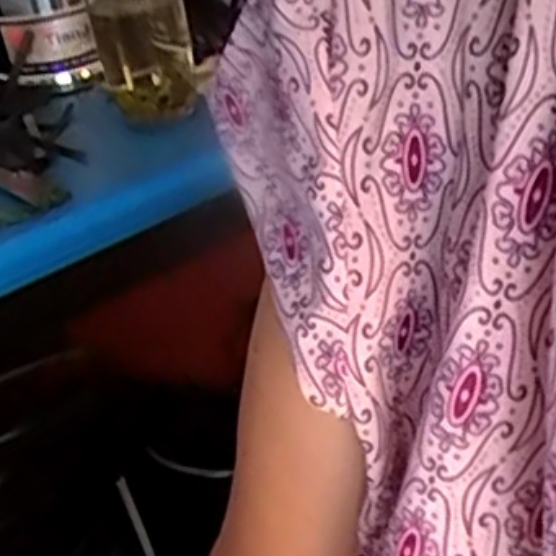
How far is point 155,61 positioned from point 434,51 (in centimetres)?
65.0

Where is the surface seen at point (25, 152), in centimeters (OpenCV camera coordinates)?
(-22.8, -11.3, 84.4)

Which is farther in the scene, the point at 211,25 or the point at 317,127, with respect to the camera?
the point at 211,25

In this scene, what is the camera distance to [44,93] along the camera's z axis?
0.908m

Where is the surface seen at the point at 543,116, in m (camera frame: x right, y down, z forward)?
(0.053, -0.032, 0.185)

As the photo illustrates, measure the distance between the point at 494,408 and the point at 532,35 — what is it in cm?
7.7

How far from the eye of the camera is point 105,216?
719 millimetres

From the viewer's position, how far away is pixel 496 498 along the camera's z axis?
0.667ft

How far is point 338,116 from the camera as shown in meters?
0.217

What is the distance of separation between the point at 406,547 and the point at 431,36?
4.61 inches

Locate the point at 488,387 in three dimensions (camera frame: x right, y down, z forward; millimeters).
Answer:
(45, 23, 197)

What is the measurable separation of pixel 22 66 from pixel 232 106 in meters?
0.672

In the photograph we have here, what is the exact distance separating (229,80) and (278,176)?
34mm

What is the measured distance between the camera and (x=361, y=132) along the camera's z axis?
216mm

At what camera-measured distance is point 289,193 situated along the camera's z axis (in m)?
0.242

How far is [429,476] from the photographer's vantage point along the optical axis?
20.7cm

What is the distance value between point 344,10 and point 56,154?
60.6cm

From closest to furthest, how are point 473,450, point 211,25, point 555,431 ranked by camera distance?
point 555,431, point 473,450, point 211,25

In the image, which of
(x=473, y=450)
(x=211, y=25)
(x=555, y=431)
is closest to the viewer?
(x=555, y=431)

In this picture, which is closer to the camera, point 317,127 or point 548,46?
point 548,46

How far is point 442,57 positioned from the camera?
0.674 ft

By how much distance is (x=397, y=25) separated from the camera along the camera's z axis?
20.8 cm
